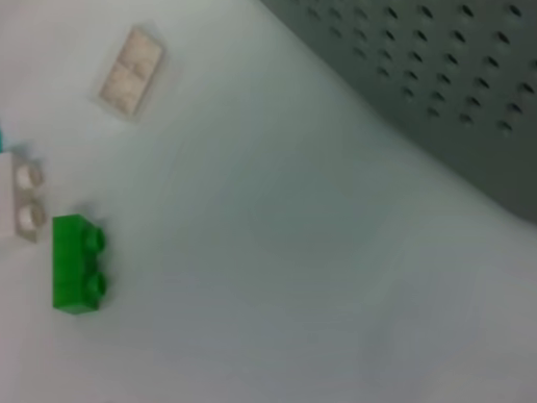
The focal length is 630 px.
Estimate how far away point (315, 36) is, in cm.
22.6
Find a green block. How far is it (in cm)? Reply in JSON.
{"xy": [79, 241], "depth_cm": 21.4}
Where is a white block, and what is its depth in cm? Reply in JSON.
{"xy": [17, 215], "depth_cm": 22.4}
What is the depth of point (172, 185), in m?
0.23
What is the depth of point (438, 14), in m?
0.15
